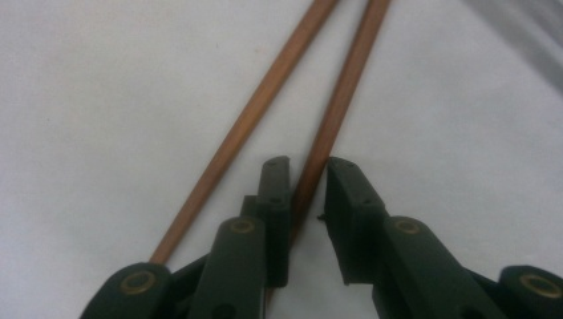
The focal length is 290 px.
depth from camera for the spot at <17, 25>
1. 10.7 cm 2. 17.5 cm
1. 10.7 cm
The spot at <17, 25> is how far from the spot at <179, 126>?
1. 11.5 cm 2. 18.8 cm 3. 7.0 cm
3. 7.0 cm
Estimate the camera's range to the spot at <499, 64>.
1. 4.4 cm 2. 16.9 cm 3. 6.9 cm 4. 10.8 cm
4. 10.8 cm
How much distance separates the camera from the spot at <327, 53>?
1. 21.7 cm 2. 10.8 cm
2. 10.8 cm
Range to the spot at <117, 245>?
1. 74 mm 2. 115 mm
2. 115 mm
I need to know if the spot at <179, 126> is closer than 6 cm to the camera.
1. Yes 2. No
2. No
